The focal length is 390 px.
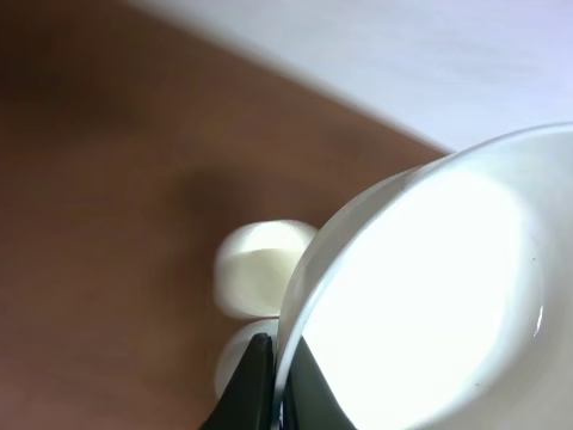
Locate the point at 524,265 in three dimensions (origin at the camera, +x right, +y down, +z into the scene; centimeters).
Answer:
(9.0, 1.9, 14.6)

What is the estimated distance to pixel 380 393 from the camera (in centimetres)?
14.2

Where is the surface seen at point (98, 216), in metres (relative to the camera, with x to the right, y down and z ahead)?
(-0.174, 0.002, 0.355)

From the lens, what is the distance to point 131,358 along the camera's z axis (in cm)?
31.9

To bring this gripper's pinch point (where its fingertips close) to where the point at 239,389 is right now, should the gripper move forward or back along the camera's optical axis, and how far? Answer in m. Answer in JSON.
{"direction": "back", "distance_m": 0.029}

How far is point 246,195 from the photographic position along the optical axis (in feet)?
1.352

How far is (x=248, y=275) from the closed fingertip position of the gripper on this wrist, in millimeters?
281

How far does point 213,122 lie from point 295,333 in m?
0.385

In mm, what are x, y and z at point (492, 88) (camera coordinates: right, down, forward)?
(234, -143, 441)

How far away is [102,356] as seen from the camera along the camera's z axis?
12.33 inches

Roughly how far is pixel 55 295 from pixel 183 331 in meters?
0.110

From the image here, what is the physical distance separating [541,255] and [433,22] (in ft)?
1.098

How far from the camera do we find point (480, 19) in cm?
38.1

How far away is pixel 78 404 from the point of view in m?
0.296

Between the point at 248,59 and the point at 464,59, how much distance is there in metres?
0.251

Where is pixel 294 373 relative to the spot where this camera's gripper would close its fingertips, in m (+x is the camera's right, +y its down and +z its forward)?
(0.003, -0.005, -0.023)

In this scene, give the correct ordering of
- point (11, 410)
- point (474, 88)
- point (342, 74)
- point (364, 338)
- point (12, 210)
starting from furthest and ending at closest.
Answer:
point (342, 74) → point (474, 88) → point (12, 210) → point (11, 410) → point (364, 338)

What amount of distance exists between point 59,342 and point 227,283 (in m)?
0.145

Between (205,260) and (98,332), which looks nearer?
(98,332)

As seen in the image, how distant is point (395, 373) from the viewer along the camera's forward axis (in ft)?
0.469

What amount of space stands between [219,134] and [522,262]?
346mm

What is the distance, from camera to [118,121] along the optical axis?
398mm

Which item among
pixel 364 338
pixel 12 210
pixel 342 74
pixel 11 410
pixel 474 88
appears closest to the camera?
pixel 364 338

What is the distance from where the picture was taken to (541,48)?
0.387 m

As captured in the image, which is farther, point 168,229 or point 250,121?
point 250,121

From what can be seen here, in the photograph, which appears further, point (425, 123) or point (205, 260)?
point (425, 123)

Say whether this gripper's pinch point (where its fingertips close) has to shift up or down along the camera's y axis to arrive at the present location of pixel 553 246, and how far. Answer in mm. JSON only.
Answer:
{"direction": "up", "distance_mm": 22}
